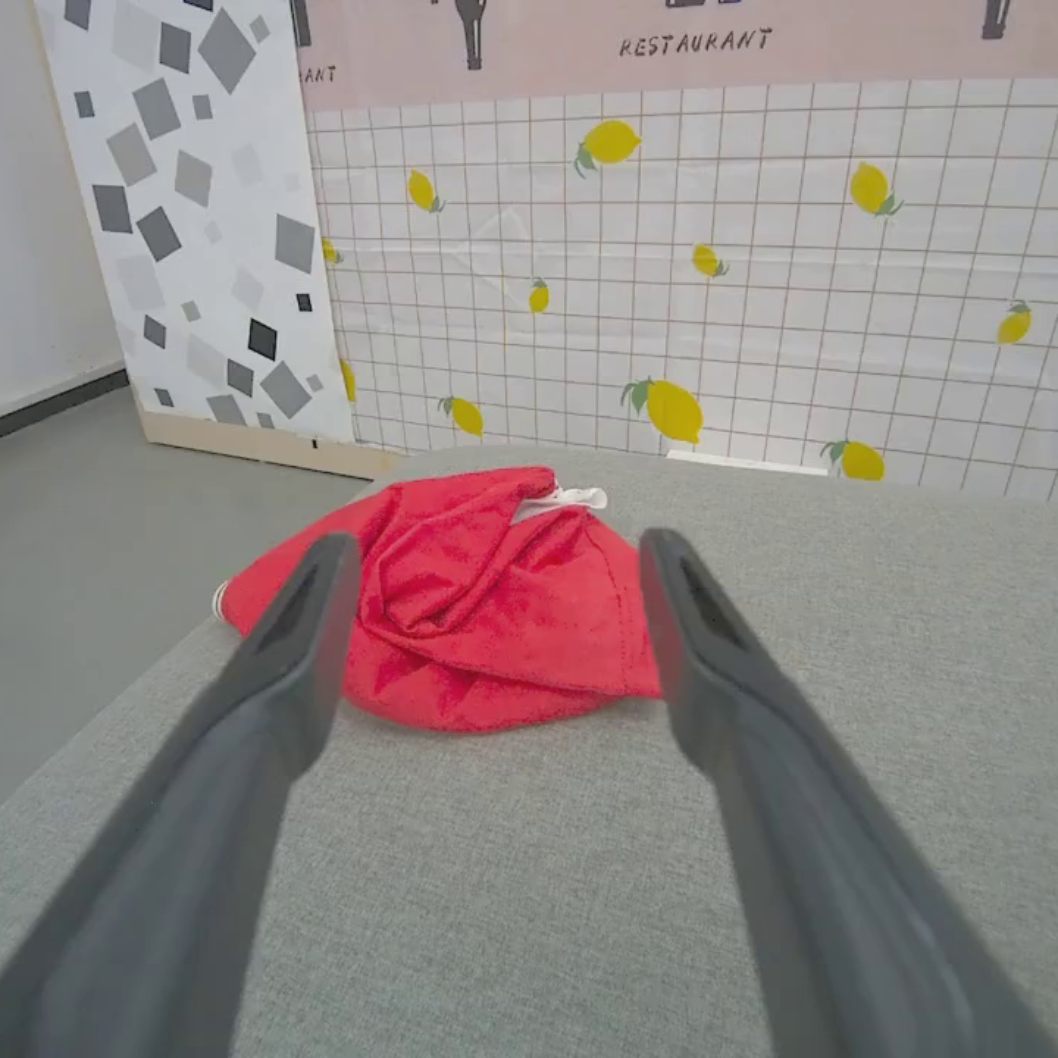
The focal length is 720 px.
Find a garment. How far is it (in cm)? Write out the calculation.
Position in the image: (476, 610)
Edges: (411, 481), (453, 732)
Size in the image = √((453 - 411)² + (732 - 481)²) = 254 px
Real size ≈ 12.6 cm
Depth = focal length · real size / size in the image = 720 · 12.6 / 254 = 35.7 cm
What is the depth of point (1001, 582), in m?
0.373
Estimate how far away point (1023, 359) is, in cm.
83.8
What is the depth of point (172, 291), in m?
1.346
